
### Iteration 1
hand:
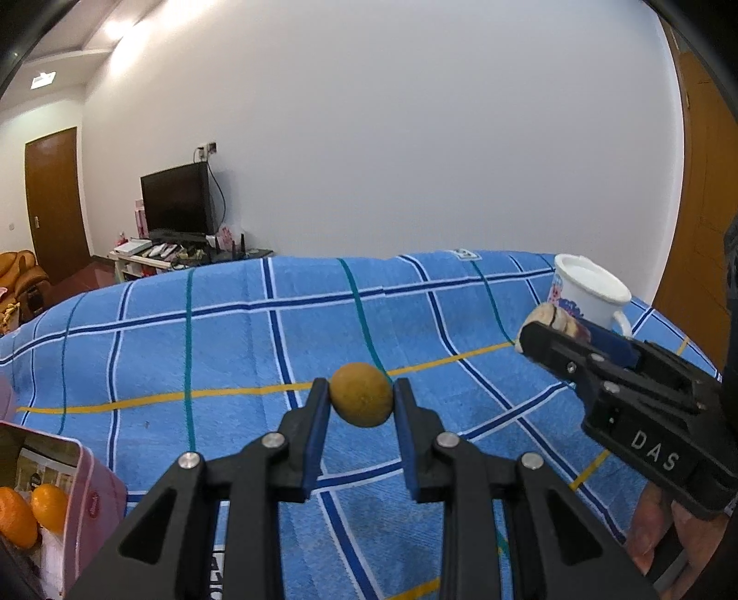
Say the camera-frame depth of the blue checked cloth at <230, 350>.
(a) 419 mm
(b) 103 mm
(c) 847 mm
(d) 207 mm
(d) 207 mm

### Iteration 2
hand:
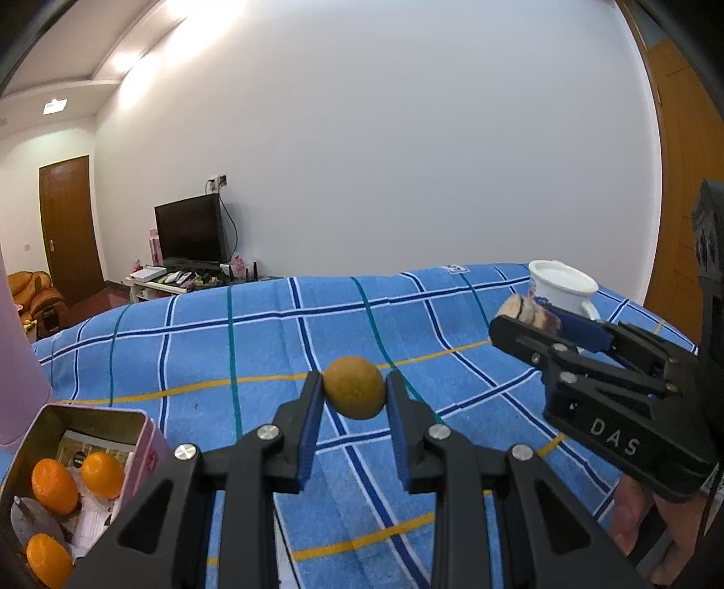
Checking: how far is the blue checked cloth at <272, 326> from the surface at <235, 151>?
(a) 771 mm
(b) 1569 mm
(b) 1569 mm
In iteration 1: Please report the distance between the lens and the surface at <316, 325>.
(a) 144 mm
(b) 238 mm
(b) 238 mm

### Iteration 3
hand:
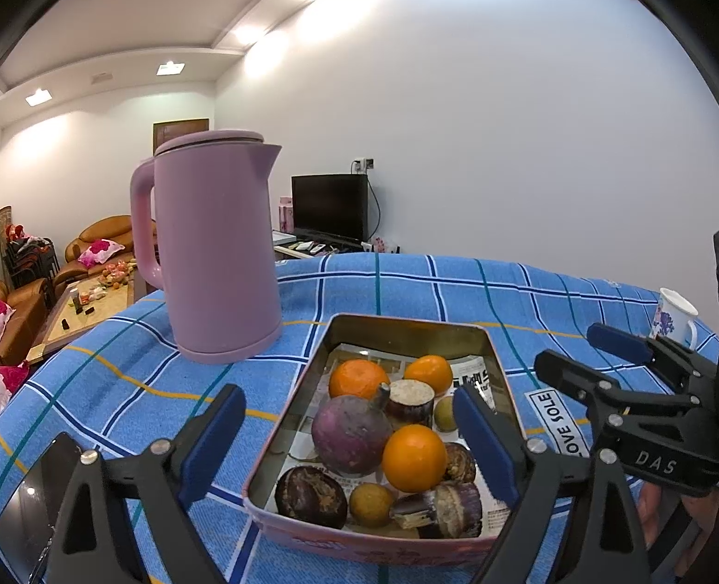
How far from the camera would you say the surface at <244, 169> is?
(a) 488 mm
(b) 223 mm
(b) 223 mm
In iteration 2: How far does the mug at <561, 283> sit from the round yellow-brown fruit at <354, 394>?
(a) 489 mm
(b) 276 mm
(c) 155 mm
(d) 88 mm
(b) 276 mm
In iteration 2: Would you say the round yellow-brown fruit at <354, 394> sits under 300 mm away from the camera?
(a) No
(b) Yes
(b) Yes
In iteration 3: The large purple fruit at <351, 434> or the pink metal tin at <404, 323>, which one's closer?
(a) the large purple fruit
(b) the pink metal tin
(a) the large purple fruit
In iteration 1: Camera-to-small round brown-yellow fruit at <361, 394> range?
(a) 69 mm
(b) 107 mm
(b) 107 mm
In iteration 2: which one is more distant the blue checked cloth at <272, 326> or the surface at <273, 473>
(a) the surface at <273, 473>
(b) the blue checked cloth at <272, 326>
(b) the blue checked cloth at <272, 326>
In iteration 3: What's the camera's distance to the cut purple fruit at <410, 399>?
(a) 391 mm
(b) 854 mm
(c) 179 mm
(c) 179 mm
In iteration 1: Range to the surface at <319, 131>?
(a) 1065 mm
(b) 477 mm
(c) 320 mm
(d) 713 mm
(a) 1065 mm
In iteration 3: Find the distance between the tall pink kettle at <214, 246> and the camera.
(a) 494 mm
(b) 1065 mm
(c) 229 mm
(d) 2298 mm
(c) 229 mm
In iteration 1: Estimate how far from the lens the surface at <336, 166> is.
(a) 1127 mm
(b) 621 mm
(a) 1127 mm
